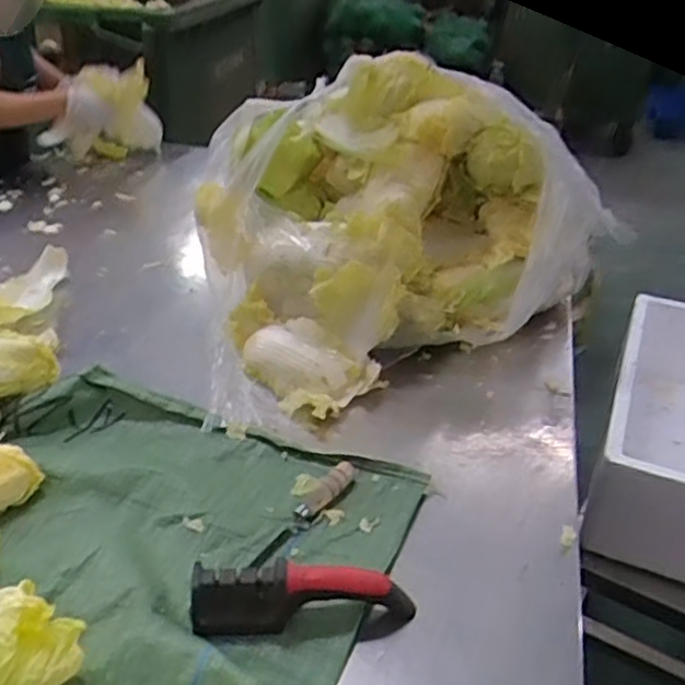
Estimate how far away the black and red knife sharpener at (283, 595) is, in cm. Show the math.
Edges: (190, 613), (414, 602)
True span ≈ 20.9 cm
Span in pixels = √((414 - 190)² + (613 - 602)²) = 224 px
Focal length ≈ 730 px
Depth = focal length · true span / span in pixels = 730 · 20.9 / 224 = 68.1 cm
